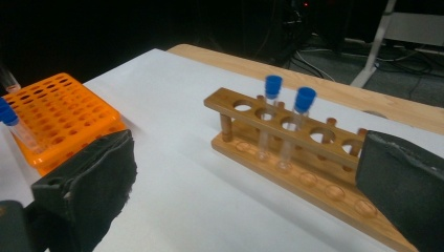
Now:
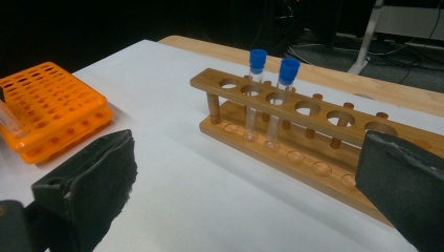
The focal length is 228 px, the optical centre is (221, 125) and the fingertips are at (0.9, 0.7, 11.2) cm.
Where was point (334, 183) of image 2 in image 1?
[348, 208]
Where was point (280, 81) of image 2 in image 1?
[296, 109]
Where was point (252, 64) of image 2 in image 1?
[268, 90]
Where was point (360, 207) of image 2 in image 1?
[374, 234]
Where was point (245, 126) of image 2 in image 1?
[257, 145]
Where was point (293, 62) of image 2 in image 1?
[310, 91]
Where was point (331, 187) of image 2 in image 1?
[344, 213]
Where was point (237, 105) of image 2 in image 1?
[248, 122]
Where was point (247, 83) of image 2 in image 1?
[261, 105]
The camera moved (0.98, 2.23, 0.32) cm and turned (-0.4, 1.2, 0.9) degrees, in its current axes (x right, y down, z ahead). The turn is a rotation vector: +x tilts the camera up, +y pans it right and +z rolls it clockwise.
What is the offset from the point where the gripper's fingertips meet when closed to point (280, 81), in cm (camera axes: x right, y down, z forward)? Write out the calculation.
In image 1: (296, 109)
Lens distortion: small
With the camera's turn undone = (296, 109) rotated by (0.4, -1.2, -0.9) degrees = (291, 106)
Shift in y = 106 - 81 = 25 px
Pixels from centre = 106 - 125 = -19 px
Depth = (focal length * move down - pixels from centre * move ahead) / shift = (228 * 2.23 - (-19) * 0.32) / 25 = (508.44 - (-6.08)) / 25 = 514.52 / 25 = 20.6 cm
Right of the camera = (x - centre x) * depth / focal length = (280 - 221) * 20.6 / 228 = 5.3 cm
Down from the camera = (y - centre y) * depth / focal length = (81 - 125) * 20.6 / 228 = -4.0 cm
From the fingertips = (right, down, depth) - fingertips = (5.3, -4.0, 20.6) - (0.9, 0.7, 11.2) = (4.4, -4.7, 9.4) cm
Would closing now pinch that exact spot? no
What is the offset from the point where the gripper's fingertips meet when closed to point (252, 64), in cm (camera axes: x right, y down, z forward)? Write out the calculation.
In image 1: (268, 90)
Lens distortion: small
With the camera's turn undone = (268, 90) rotated by (0.4, -1.2, -0.9) degrees = (263, 88)
Shift in y = 88 - 64 = 24 px
Pixels from centre = 88 - 125 = -37 px
Depth = (focal length * move down - pixels from centre * move ahead) / shift = (228 * 2.23 - (-37) * 0.32) / 24 = (508.44 - (-11.84)) / 24 = 520.28 / 24 = 21.7 cm
Right of the camera = (x - centre x) * depth / focal length = (252 - 221) * 21.7 / 228 = 3.0 cm
Down from the camera = (y - centre y) * depth / focal length = (64 - 125) * 21.7 / 228 = -5.8 cm
From the fingertips = (right, down, depth) - fingertips = (3.0, -5.8, 21.7) - (0.9, 0.7, 11.2) = (2.1, -6.5, 10.5) cm
Would closing now pinch that exact spot? no
